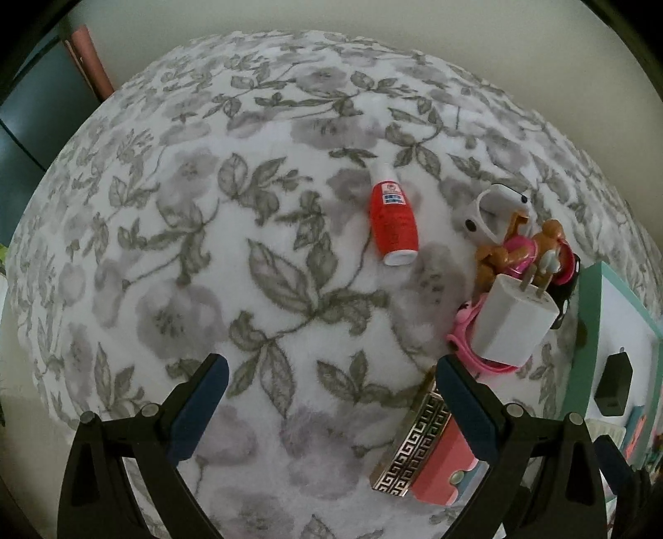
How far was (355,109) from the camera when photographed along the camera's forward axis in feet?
0.65

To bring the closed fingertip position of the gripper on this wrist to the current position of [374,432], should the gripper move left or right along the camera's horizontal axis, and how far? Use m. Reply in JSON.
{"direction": "right", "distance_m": 0.026}

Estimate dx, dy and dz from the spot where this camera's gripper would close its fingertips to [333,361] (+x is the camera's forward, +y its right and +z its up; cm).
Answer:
(0.8, 0.2, -0.8)

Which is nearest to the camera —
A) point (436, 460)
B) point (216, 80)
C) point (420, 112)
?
point (436, 460)

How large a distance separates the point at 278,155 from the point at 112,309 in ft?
0.59

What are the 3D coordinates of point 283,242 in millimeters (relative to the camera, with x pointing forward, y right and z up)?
(159, -30, 27)

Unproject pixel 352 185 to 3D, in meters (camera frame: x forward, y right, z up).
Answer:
(0.171, 0.015, 0.070)

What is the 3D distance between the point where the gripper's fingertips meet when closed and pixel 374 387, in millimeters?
34

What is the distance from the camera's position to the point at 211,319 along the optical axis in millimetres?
145

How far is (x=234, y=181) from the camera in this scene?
0.17m

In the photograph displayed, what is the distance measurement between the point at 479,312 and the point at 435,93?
25.0cm

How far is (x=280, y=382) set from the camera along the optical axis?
0.443ft

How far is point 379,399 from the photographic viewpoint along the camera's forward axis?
0.13 metres

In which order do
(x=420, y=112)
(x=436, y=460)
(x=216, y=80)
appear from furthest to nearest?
(x=216, y=80) → (x=420, y=112) → (x=436, y=460)

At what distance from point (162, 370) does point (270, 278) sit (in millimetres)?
97

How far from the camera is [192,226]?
0.535 ft

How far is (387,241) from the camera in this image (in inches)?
5.52

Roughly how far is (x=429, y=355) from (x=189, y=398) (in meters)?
0.13

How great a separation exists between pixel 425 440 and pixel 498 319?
0.07 m

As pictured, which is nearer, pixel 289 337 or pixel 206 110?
pixel 289 337

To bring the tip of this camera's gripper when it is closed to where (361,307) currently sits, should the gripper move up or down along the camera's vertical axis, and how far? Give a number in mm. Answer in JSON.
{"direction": "up", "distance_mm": 21}

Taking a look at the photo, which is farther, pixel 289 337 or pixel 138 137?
pixel 138 137

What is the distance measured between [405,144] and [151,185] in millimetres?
227

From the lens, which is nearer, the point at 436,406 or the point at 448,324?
the point at 436,406

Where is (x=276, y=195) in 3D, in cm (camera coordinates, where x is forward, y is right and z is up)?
(16.9, -3.8, 6.3)

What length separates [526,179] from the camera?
176 millimetres

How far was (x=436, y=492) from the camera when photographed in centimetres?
9.7
